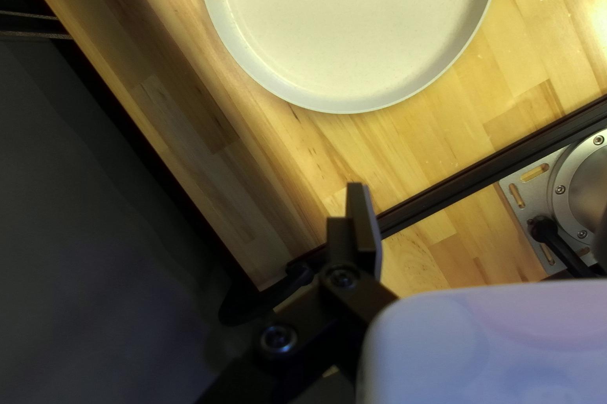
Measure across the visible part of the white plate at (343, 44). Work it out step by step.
Real span: about 21.2 cm
Edges: (226, 46), (465, 46)
Span in the image = 465 - 226 = 239 px
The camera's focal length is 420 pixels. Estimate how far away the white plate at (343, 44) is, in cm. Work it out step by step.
Depth = focal length * real span / span in the image = 420 * 21.2 / 239 = 37.3 cm
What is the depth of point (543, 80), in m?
0.386
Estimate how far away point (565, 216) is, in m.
0.418
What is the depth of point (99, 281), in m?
0.404
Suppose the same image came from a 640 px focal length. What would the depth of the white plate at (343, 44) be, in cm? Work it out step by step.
Depth = focal length * real span / span in the image = 640 * 21.2 / 239 = 56.8 cm
